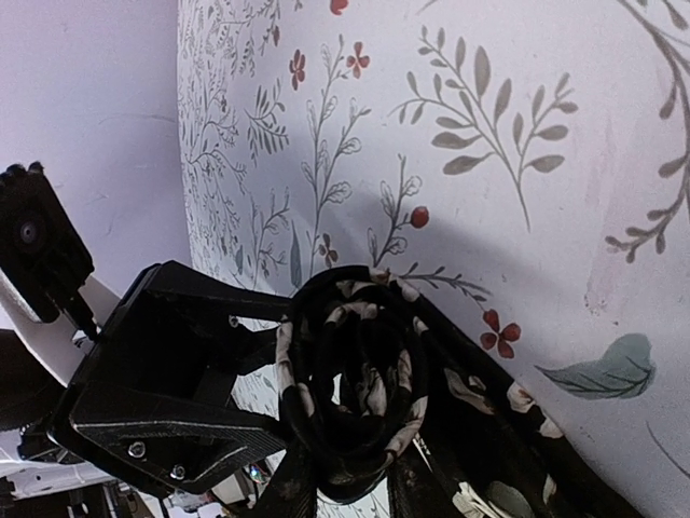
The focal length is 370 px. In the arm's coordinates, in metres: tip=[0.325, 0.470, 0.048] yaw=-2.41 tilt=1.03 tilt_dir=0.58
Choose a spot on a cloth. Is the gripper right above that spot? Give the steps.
Cloth: pixel (490, 455)
Spot straight below the gripper: (415, 413)
Error right in the image ≈ 0.029 m
Error up in the image ≈ 0.006 m (measured in the arm's xy plane; from this camera angle, the point appears below the landing spot)
Image right, in the arm's axes = (cos(yaw), sin(yaw)) = (cos(-2.41), sin(-2.41)) = (-0.744, -0.668)
Image up, in the arm's axes = (-sin(yaw), cos(yaw)) = (0.668, -0.744)
Move = error right × image right + error up × image up = 0.029 × (-0.744, -0.668) + 0.006 × (0.668, -0.744) = (-0.018, -0.024) m
New position = tip + move = (0.325, 0.470) + (-0.018, -0.024) = (0.307, 0.446) m
Distance to move = √((-0.018)² + (-0.024)²) = 0.030 m
Lined up (within 0.02 m)? 0.030 ≥ 0.02, so no
